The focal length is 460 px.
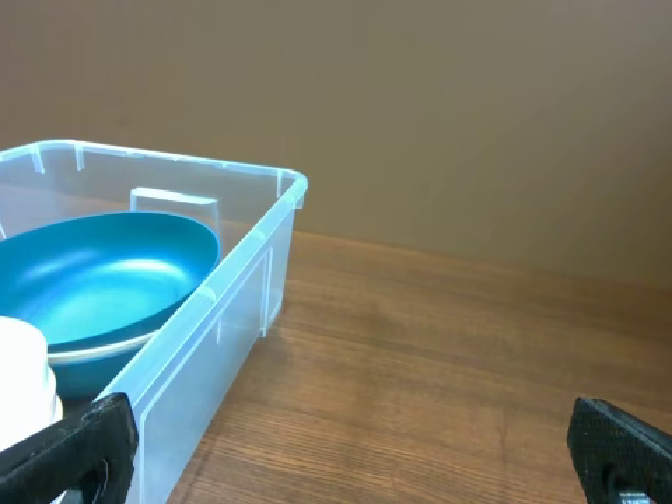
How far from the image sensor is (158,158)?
18.07 inches

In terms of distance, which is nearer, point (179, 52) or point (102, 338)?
point (102, 338)

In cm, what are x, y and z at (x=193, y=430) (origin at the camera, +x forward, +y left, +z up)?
(28.7, 8.7, -11.1)

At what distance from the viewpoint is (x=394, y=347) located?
0.419 metres

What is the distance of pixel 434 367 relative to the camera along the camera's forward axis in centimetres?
39.5

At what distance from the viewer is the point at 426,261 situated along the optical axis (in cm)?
58.8

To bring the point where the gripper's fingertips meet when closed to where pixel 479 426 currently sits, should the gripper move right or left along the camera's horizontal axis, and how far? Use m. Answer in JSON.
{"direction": "right", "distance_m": 0.103}

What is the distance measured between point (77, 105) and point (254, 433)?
558 millimetres

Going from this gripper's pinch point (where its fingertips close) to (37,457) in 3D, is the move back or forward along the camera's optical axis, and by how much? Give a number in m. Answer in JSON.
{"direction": "back", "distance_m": 0.026}

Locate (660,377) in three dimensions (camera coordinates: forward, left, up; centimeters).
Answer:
(40.1, -30.1, -11.7)

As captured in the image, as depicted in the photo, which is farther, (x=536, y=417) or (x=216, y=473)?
(x=536, y=417)

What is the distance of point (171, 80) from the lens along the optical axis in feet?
1.991

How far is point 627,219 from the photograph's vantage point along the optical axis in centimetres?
55.1

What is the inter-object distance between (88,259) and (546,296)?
1.611 ft

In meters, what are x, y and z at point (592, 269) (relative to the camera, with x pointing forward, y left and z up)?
(0.580, -0.341, -0.023)

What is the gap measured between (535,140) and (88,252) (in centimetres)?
50.3

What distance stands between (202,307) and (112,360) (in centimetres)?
11.1

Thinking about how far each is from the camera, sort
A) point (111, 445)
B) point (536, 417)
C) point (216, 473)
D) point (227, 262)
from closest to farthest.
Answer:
point (111, 445) → point (227, 262) → point (216, 473) → point (536, 417)

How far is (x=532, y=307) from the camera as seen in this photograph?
498 mm

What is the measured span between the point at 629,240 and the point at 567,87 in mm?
214

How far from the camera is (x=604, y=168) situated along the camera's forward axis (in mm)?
532

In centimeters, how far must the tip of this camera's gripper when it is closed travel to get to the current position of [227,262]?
18.6

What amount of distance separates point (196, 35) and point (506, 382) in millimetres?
534

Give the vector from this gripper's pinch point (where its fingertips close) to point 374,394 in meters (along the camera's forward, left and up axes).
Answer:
(0.268, -0.026, -0.079)

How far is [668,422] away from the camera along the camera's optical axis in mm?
349

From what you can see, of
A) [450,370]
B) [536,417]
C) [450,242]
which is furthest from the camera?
[450,242]

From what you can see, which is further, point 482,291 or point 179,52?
point 179,52
